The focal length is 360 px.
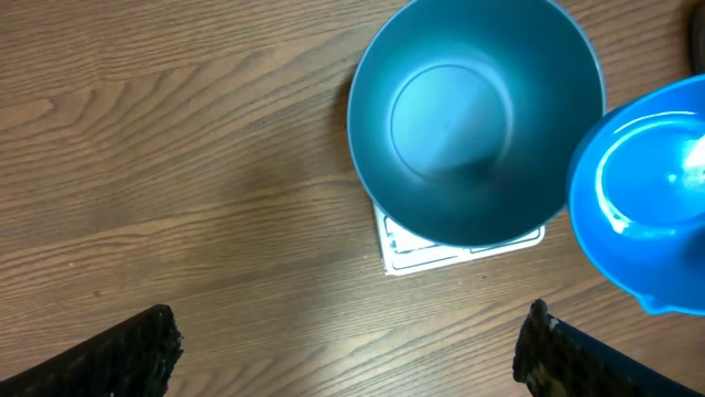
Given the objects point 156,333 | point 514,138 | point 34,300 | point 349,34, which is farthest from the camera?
point 34,300

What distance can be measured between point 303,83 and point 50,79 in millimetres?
214

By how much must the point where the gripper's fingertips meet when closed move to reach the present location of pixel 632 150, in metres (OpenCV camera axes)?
(0.117, -0.054, 0.053)

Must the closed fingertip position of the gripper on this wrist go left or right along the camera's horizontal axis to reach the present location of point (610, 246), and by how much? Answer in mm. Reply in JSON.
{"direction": "right", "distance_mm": 110}

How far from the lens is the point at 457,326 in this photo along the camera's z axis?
36.0cm

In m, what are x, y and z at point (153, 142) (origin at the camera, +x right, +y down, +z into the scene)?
(-0.176, -0.050, 0.314)

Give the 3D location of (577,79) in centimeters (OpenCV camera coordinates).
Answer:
(14.9, -7.9, 23.5)

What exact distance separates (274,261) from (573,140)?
26.4 centimetres

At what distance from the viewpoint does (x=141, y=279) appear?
0.33m

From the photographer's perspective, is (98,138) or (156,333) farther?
(98,138)

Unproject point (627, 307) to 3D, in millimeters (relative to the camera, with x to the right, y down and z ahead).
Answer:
(284, 112, 367)

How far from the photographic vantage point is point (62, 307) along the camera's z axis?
33.3 centimetres

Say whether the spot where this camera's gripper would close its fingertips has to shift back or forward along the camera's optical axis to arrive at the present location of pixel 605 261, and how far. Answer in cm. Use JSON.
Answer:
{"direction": "forward", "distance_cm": 4.8}

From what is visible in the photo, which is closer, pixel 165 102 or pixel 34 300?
pixel 165 102

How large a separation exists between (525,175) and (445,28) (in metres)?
0.12

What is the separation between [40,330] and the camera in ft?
1.10

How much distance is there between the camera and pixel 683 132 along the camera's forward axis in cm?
14.4

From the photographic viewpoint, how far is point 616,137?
143 mm

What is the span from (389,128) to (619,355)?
0.23m

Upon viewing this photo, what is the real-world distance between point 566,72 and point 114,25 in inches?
13.97

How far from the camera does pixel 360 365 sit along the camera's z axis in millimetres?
361

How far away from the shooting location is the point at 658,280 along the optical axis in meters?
0.14

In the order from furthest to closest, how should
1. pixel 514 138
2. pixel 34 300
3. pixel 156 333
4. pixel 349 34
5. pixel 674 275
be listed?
1. pixel 34 300
2. pixel 349 34
3. pixel 514 138
4. pixel 674 275
5. pixel 156 333

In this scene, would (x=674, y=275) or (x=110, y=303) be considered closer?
(x=674, y=275)

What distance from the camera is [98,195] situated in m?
0.32

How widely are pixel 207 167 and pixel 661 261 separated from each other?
31.6 cm

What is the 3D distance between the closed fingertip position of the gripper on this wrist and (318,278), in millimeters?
253
